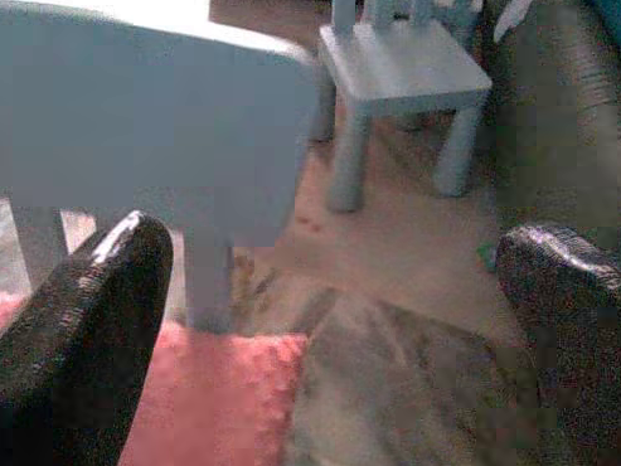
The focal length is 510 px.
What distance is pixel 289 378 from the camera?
49.7cm

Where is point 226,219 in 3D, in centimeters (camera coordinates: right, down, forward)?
(-7.4, -1.2, 45.5)

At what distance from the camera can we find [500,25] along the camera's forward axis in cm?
106.8

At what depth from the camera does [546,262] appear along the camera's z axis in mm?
89

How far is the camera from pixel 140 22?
0.368 m

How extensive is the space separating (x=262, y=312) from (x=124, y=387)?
3.000 feet

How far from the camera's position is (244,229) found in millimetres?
459

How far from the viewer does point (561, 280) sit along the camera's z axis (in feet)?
0.280

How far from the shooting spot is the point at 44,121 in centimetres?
42.4

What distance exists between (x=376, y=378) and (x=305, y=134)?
0.631 m

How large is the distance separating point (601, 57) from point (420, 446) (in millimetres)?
674

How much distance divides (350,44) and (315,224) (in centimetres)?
39.5

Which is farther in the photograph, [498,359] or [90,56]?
[498,359]

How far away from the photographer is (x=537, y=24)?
3.165ft

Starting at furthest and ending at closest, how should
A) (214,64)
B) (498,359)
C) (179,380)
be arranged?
(498,359) → (179,380) → (214,64)

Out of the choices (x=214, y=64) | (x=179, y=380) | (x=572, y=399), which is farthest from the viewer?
(x=179, y=380)

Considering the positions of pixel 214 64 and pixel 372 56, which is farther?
pixel 372 56

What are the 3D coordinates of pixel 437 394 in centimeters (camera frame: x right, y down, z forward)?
(21.7, 27.6, 90.8)

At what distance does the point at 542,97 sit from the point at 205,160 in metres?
0.670

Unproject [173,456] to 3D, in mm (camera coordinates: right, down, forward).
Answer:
(-114, 184, 434)

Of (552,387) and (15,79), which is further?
(15,79)

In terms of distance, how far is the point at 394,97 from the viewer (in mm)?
962
